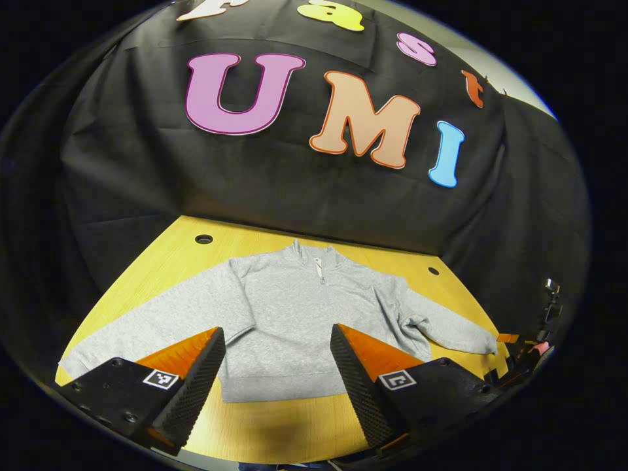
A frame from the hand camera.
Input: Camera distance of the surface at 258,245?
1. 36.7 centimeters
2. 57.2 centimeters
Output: 2
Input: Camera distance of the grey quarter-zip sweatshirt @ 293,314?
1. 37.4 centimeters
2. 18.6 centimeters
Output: 1
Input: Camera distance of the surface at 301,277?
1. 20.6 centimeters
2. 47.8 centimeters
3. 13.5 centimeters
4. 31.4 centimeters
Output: 2
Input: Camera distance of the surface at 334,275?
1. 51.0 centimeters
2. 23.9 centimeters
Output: 1
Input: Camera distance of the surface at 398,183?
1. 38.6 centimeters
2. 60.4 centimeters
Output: 2
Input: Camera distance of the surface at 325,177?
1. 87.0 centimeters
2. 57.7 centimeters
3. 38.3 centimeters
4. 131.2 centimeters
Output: 2
